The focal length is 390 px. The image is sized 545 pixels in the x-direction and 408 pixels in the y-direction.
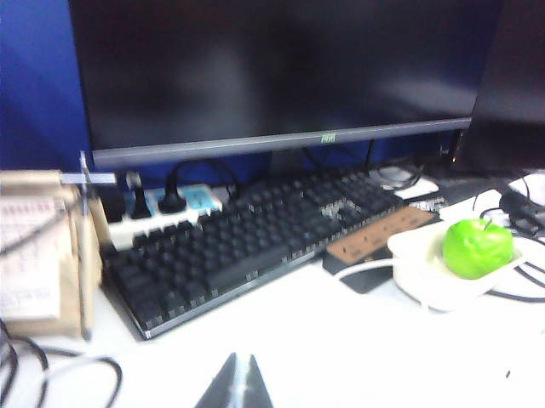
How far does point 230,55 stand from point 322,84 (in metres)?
0.135

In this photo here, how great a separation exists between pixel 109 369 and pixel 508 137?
0.771 metres

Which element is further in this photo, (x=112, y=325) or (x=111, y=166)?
(x=111, y=166)

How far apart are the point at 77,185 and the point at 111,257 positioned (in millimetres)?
98

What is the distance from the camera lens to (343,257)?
0.482m

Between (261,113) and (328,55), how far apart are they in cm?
11.6

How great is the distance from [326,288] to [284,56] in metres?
0.289

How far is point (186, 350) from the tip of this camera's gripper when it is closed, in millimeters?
312

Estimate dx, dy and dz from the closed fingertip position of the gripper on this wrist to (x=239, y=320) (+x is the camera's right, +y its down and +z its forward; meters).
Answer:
(-0.034, 0.087, 0.322)

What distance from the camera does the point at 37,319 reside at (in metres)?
0.360

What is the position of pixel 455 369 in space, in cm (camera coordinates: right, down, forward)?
(17.3, 16.2, 38.3)

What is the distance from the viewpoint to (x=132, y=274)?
414mm

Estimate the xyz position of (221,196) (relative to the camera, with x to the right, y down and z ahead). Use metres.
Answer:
(-0.092, -0.013, 0.616)

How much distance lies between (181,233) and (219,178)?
0.190m

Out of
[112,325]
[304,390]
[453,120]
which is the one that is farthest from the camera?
[453,120]

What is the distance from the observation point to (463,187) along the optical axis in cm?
75.0

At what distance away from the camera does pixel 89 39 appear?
377 mm

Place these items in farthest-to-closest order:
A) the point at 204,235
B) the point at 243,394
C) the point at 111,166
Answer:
the point at 204,235 > the point at 111,166 > the point at 243,394

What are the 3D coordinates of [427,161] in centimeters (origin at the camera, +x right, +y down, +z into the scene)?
(31.7, -9.5, 83.4)

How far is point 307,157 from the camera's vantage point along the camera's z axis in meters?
0.649

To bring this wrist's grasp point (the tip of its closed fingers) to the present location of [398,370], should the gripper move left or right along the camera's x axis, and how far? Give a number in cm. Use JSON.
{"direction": "right", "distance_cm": 12.5}

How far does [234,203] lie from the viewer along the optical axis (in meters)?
0.546

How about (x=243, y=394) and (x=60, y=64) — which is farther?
(x=60, y=64)

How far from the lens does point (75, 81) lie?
0.508m

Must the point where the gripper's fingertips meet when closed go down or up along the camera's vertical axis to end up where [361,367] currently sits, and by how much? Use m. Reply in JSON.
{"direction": "down", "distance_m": 0.120}

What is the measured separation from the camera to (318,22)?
474 mm

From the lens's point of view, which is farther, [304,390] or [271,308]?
[271,308]
